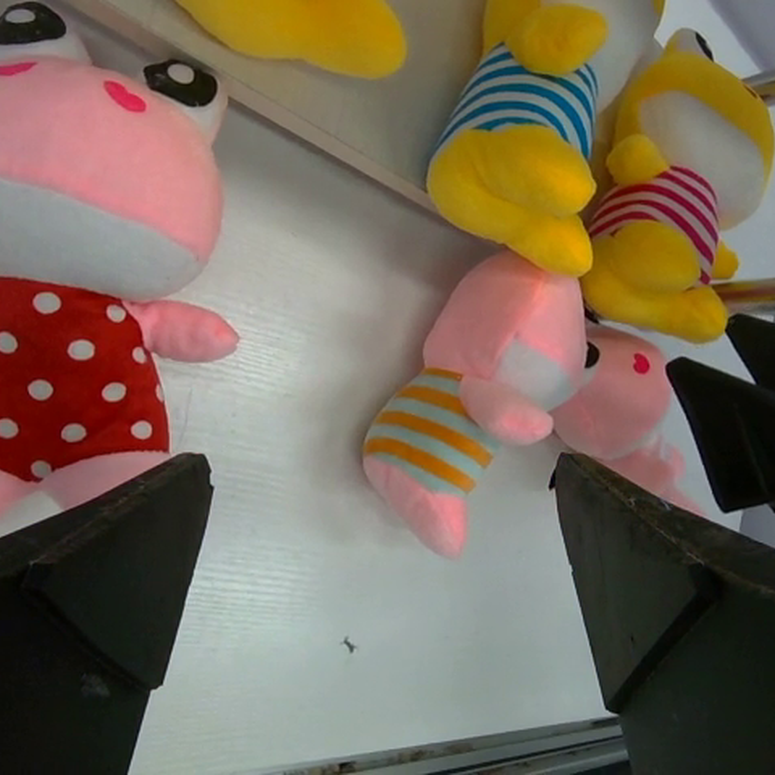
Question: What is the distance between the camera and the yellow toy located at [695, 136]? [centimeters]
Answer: approx. 37.4 centimetres

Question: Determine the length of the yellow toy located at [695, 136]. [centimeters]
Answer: approx. 16.7 centimetres

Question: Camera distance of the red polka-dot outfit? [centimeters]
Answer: approx. 22.7 centimetres

